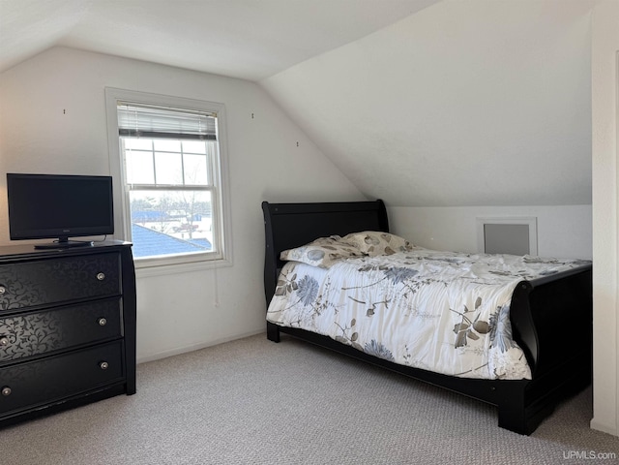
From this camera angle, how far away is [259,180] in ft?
13.6

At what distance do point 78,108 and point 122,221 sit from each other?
832 mm

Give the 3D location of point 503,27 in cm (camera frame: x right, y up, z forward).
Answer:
(105, 111, 251)

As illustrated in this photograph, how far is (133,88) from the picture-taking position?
345 centimetres

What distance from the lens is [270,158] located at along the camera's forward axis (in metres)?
4.21

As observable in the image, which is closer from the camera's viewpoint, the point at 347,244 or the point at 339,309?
the point at 339,309

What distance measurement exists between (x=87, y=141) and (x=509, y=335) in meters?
2.94

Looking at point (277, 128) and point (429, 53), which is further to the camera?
point (277, 128)

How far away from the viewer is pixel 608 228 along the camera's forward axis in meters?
2.22

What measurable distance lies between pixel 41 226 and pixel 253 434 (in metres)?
1.74

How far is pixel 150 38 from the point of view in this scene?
9.80 ft

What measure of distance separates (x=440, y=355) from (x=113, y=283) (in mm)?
1977

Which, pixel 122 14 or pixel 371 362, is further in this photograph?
pixel 371 362

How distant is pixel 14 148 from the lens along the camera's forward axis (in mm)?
2951

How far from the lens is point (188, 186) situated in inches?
148

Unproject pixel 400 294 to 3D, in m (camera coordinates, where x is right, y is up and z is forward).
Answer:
(0.57, -0.38, 2.90)

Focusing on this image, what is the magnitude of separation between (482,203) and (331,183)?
1442 mm

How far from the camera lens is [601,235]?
88.9 inches

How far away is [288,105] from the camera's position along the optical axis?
4.18 meters

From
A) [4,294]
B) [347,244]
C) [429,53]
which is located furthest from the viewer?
[347,244]

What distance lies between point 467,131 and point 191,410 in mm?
2588

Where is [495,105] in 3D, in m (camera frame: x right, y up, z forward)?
(1.20, 0.82, 2.99)

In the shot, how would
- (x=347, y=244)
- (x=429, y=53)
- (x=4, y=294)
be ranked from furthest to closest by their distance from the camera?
(x=347, y=244) > (x=429, y=53) > (x=4, y=294)
